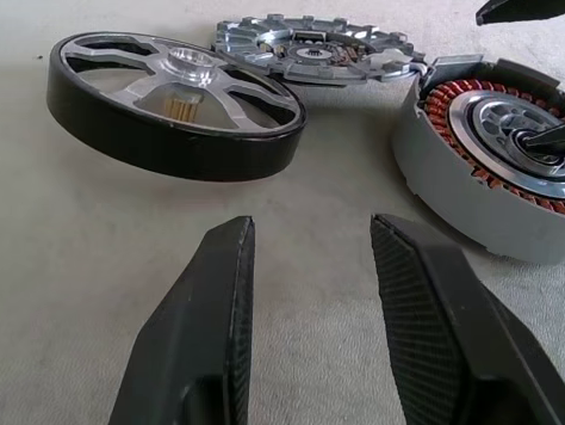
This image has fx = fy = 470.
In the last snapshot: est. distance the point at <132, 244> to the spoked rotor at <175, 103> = 4.5 cm.
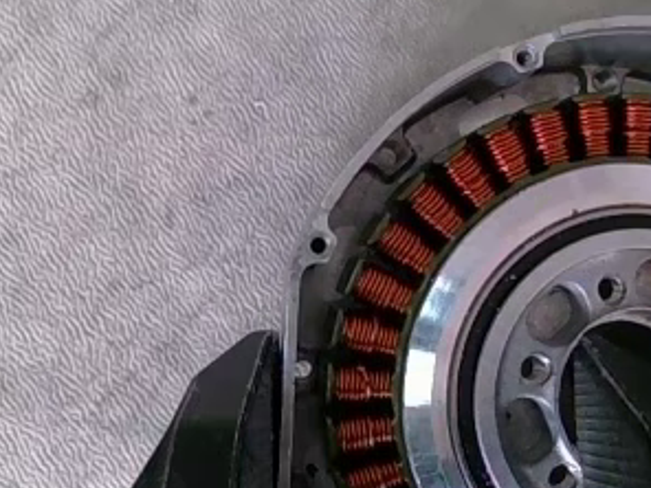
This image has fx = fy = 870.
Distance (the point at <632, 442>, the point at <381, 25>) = 7.6 cm.
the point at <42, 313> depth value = 11.8 cm.
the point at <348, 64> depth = 12.9 cm.
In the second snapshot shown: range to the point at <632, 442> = 7.9 cm.
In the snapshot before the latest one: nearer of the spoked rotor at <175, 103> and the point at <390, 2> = The spoked rotor at <175, 103>.
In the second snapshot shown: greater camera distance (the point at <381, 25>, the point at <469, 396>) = The point at <381, 25>.
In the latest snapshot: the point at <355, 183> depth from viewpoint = 10.5 cm.
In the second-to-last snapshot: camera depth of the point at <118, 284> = 12.9 cm.
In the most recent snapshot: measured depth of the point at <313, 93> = 12.8 cm.
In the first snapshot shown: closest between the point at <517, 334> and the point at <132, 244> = The point at <517, 334>.
